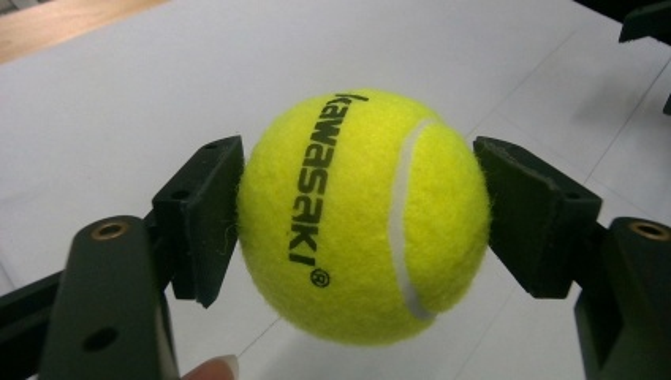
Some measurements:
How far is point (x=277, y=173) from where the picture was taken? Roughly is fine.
Roughly 8 centimeters.
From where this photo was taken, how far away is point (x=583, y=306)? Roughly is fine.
Roughly 8 centimeters.
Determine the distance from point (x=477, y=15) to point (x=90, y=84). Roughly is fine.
Roughly 39 centimeters.
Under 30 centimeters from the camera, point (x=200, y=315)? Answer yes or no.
Yes.
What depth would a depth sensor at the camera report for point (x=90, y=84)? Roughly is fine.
Roughly 27 centimeters.
